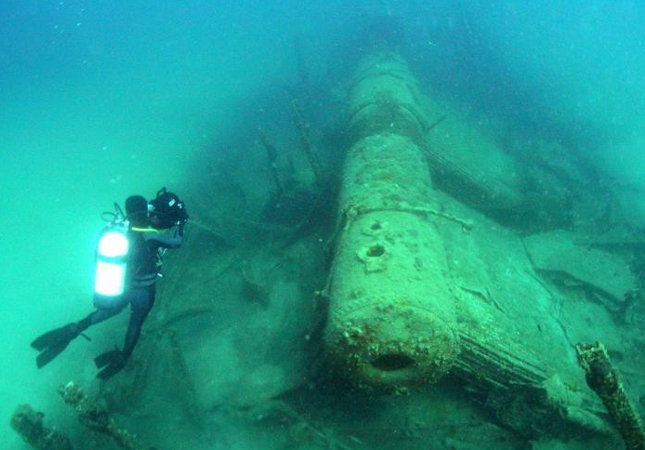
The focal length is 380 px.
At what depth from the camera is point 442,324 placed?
349 cm

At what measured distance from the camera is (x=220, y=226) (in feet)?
29.2

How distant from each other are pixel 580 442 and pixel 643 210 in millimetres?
10951

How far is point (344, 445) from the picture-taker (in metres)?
5.00

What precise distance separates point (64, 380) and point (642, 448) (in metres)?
9.42

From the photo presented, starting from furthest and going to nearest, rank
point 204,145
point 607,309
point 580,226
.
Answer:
point 204,145
point 580,226
point 607,309

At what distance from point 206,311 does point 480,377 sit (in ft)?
16.7

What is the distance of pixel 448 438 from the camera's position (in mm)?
4875

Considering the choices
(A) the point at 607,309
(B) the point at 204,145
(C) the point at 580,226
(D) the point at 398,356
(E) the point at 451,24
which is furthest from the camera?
(E) the point at 451,24

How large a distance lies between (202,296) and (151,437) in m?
2.62

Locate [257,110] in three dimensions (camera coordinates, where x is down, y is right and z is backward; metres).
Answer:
(-6.22, -3.45, -20.56)

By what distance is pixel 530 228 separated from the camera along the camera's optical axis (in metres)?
7.69

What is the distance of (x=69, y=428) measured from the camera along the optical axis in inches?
277

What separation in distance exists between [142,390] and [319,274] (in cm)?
338

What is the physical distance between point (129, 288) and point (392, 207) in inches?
136

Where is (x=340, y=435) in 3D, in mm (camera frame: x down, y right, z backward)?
(2776, 252, -5133)

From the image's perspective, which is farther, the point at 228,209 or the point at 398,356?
the point at 228,209

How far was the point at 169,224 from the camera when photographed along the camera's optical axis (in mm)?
4732

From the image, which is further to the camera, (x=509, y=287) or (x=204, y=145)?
(x=204, y=145)

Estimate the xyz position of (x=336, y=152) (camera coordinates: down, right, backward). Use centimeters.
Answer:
(-208, 43, -1085)

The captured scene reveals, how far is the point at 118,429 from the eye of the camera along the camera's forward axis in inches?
173

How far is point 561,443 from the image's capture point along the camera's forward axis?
182 inches
